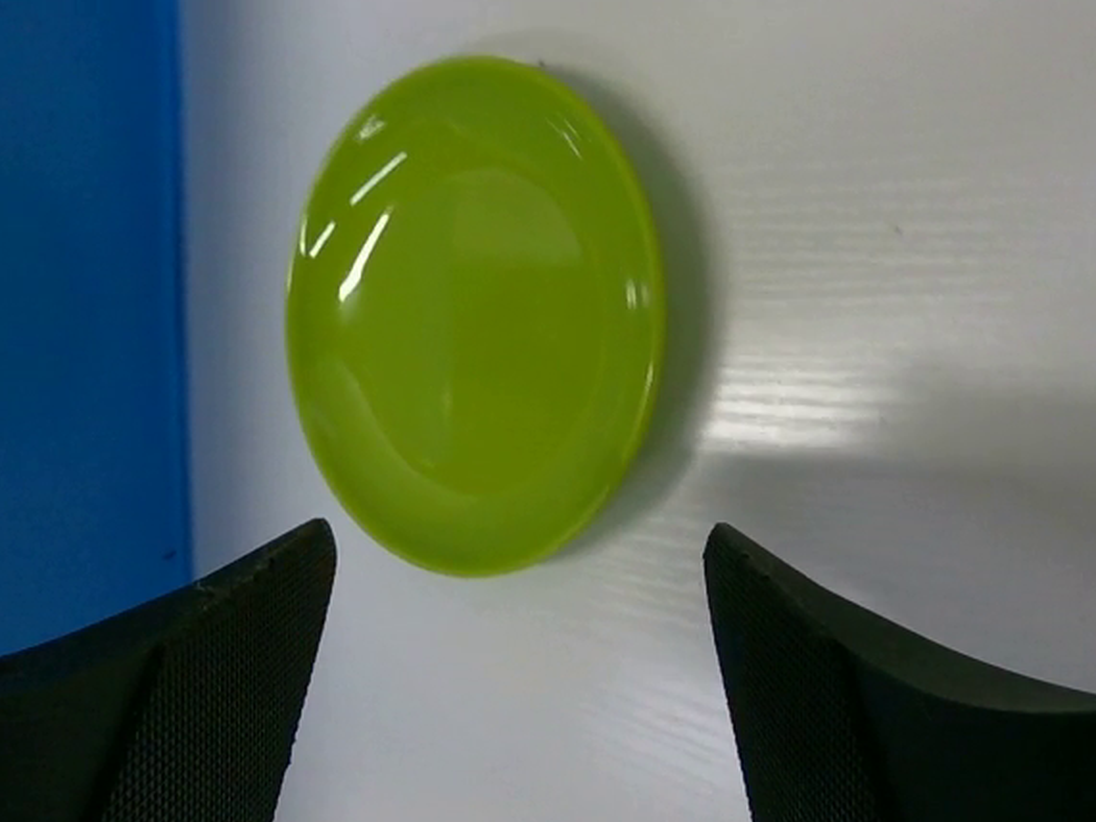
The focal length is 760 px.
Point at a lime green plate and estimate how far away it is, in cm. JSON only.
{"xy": [471, 312], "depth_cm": 23.1}
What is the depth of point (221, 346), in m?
0.326
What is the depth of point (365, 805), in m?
0.295
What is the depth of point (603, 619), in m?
0.219
